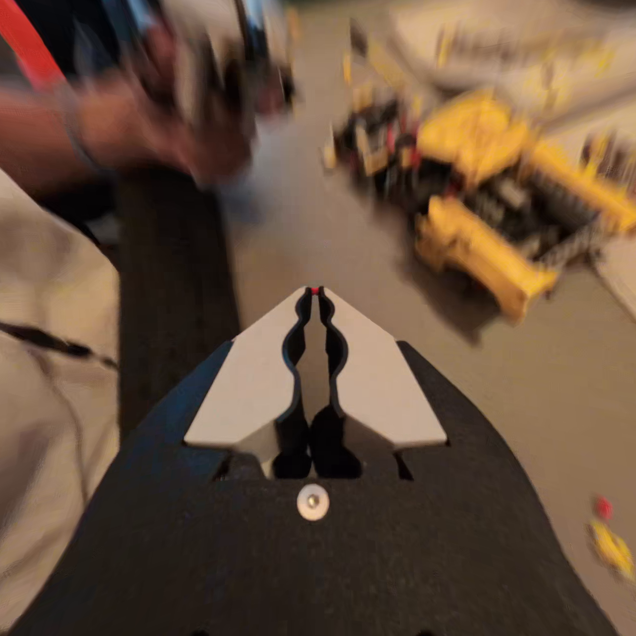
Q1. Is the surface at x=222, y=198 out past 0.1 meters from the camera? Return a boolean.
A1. true

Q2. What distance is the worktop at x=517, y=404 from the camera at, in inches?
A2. Its depth is about 7.5 inches.

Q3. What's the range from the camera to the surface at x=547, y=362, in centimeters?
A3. It's 19.7 centimeters away.

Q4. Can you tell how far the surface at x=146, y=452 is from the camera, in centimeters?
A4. Around 6.2 centimeters.

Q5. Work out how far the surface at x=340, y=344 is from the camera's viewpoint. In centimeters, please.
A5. 9.7 centimeters or so.

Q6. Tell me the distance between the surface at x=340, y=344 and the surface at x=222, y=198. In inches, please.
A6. That's roughly 9.9 inches.

